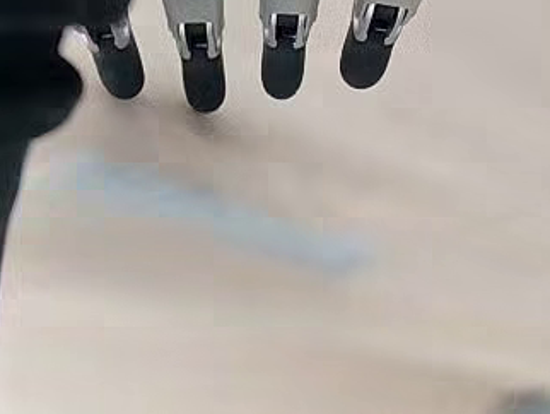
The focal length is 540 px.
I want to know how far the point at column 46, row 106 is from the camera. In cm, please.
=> 5.6 centimeters
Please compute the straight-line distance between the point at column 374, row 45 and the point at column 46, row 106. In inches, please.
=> 5.7 inches
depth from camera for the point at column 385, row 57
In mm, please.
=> 198 millimeters
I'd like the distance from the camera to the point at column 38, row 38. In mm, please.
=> 52 millimeters
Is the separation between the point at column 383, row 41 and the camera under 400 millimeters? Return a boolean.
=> true
